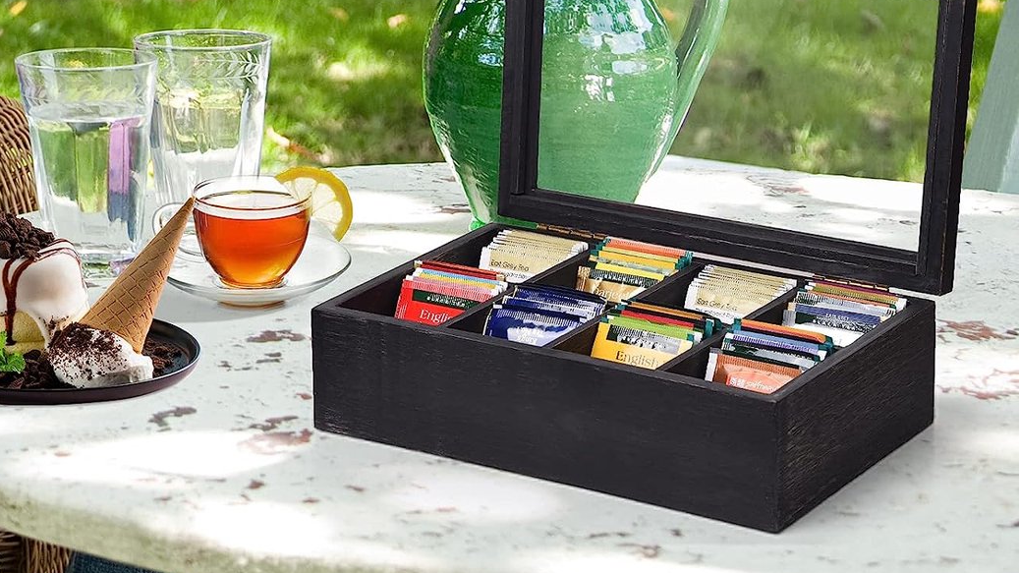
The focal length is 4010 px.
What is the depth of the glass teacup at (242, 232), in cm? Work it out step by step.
Opposite edges: (191, 217), (311, 217)
Real size ≈ 7.1 cm
Apparent size = 311 − 191 = 120 px
Distance from the camera = focal length × real size / apparent size = 4010 × 7.1 / 120 = 237.3 cm
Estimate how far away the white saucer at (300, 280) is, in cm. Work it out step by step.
Opposite edges: (171, 285), (348, 251)
Real size ≈ 10.8 cm
Apparent size = √((348 − 171)² + (285 − 251)²) = 180 px
Distance from the camera = focal length × real size / apparent size = 4010 × 10.8 / 180 = 240.6 cm
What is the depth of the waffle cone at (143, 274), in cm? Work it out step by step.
Opposite edges: (192, 196), (119, 337)
Real size ≈ 9.0 cm
Apparent size = √((192 − 119)² + (337 − 196)²) = 159 px
Distance from the camera = focal length × real size / apparent size = 4010 × 9.0 / 159 = 227.0 cm
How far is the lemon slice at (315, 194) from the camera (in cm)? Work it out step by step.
Opposite edges: (285, 170), (345, 237)
Real size ≈ 5.7 cm
Apparent size = √((345 − 285)² + (237 − 170)²) = 90 px
Distance from the camera = focal length × real size / apparent size = 4010 × 5.7 / 90 = 254.0 cm
